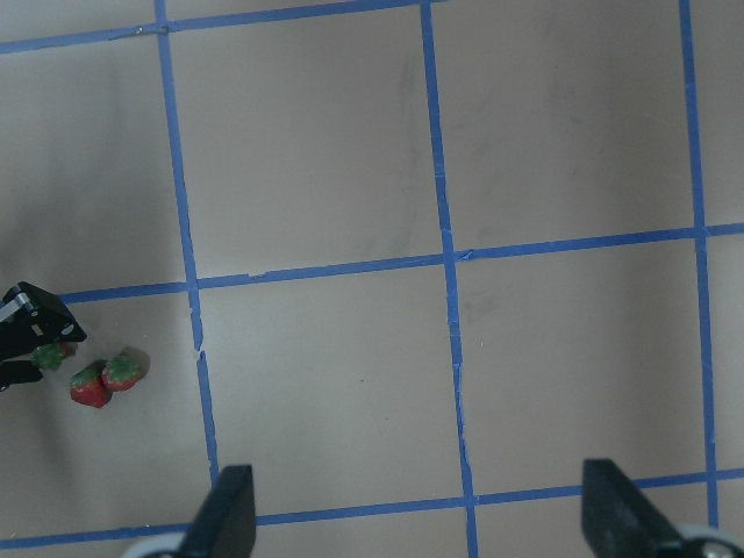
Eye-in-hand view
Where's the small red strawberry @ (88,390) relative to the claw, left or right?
left
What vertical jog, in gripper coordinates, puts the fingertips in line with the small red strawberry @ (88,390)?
down: 7.7 centimetres
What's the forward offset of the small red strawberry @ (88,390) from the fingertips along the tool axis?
32.4 centimetres
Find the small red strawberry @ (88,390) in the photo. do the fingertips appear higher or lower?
lower
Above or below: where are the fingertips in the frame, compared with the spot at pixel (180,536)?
above
